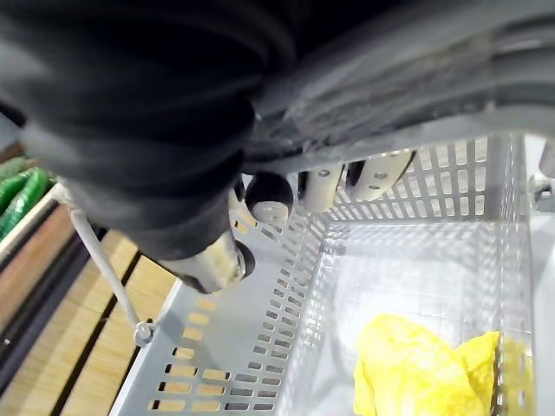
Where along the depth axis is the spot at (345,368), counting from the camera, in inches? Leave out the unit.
11.5
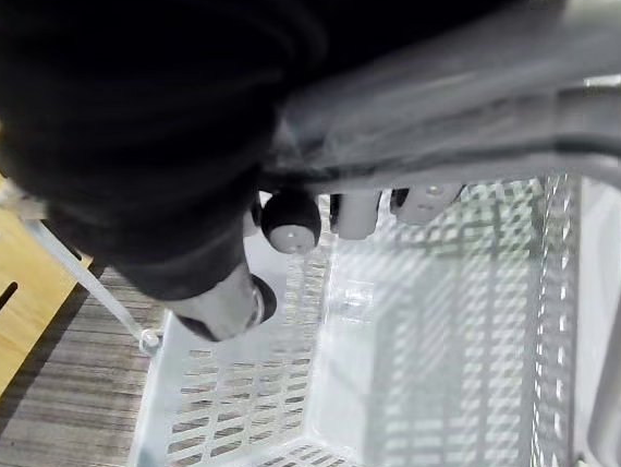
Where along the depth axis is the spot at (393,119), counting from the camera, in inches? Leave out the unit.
2.5
